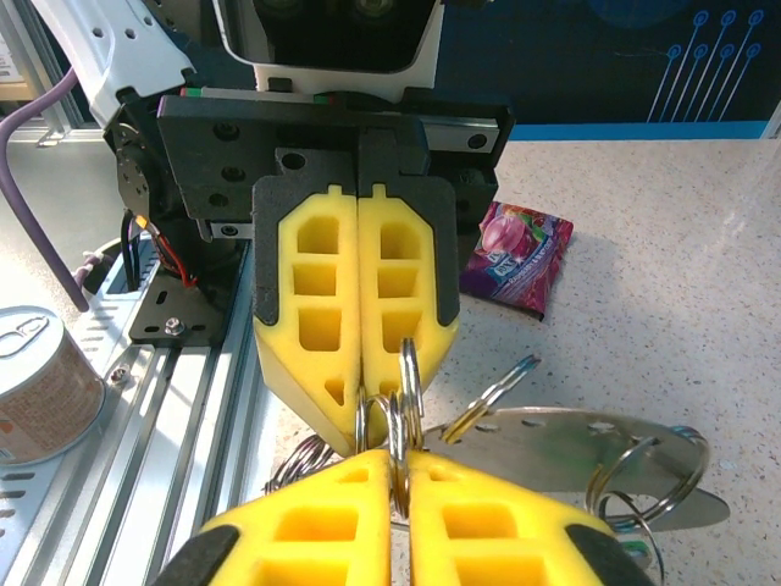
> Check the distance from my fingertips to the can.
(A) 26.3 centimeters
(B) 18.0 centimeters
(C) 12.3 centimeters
(A)
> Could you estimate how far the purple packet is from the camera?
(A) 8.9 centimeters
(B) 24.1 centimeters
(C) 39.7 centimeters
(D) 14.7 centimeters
(C)
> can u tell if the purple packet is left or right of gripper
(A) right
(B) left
(A)
